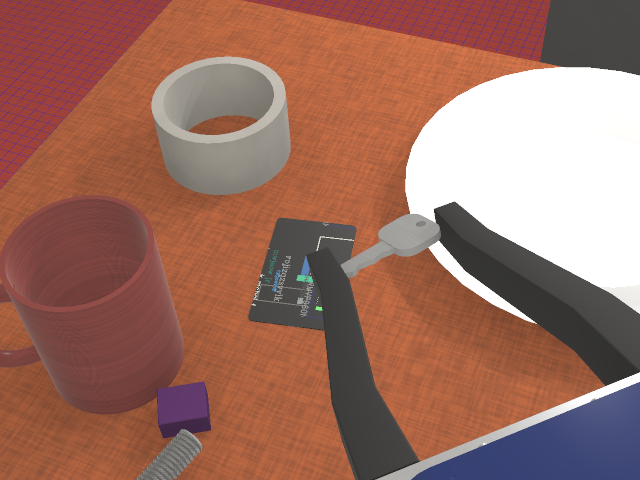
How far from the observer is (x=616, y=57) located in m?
1.71

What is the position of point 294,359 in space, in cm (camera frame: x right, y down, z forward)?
(-1.5, 7.0, 51.4)

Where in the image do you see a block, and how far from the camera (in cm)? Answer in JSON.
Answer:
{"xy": [183, 409], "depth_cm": 47.7}

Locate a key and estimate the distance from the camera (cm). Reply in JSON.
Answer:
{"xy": [397, 241], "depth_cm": 33.9}

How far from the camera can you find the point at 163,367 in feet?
1.61

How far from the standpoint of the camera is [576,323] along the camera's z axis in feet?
0.91

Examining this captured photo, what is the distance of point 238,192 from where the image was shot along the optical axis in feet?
1.99

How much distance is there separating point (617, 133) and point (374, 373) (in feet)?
0.86

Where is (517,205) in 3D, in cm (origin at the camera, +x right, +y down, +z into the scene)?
(13.1, -2.3, 58.2)

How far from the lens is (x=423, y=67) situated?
27.14 inches

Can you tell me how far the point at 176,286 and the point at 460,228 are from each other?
0.889 ft

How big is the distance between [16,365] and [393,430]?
310 millimetres

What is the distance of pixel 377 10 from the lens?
7.749 ft

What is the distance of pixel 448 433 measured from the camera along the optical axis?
0.48m

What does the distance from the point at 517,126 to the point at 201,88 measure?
0.23m

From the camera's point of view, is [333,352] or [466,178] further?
[466,178]

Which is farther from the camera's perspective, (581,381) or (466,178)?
(466,178)

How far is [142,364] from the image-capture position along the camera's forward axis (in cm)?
47.4

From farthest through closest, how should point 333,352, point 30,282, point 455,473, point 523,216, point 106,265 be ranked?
1. point 523,216
2. point 106,265
3. point 30,282
4. point 333,352
5. point 455,473
